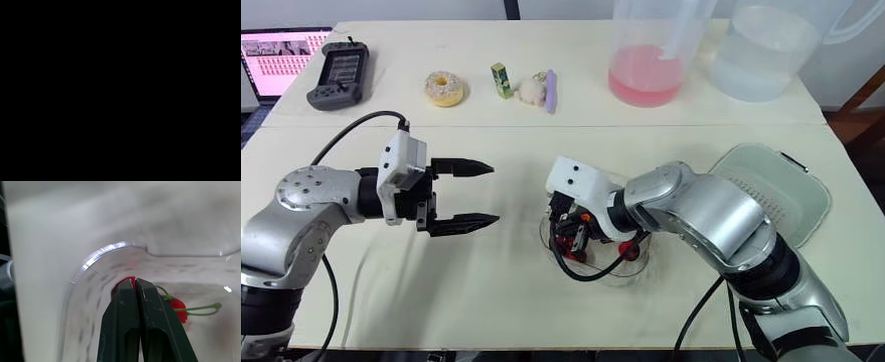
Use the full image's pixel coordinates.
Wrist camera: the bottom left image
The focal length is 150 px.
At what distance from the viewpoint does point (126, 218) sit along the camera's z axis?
0.177 m

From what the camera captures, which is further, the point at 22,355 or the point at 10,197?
the point at 10,197

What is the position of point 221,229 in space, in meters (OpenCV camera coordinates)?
(0.107, -0.045, 0.156)

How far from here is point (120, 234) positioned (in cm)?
17.4

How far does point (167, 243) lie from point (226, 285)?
7.2cm

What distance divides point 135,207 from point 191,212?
0.065 m

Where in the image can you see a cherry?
[133,280]

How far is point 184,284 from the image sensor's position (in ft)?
0.496

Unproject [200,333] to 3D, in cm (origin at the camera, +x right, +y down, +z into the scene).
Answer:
(7.4, 5.8, 13.8)

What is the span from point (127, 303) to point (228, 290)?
0.414 feet

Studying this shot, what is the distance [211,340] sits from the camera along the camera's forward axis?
13.5 centimetres

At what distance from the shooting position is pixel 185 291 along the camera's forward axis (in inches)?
5.87

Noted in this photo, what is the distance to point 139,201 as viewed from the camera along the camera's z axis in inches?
7.05

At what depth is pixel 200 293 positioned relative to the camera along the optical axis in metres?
0.146

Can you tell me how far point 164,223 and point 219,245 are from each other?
0.062 metres

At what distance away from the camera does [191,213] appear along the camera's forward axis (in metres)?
0.165

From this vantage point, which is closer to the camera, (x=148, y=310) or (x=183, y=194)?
(x=148, y=310)
